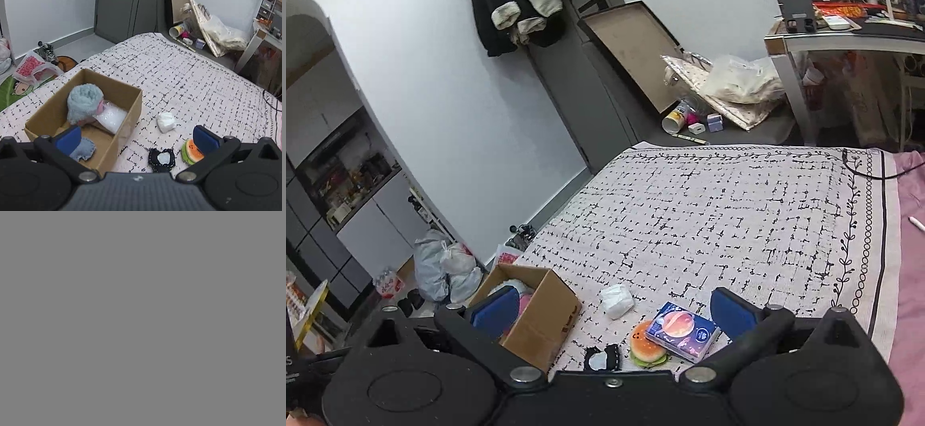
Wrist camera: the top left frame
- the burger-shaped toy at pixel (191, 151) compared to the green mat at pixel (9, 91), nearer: burger-shaped toy
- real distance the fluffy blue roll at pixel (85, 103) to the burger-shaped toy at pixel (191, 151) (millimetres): 242
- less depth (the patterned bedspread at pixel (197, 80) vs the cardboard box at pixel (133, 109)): cardboard box
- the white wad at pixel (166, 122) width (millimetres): 44
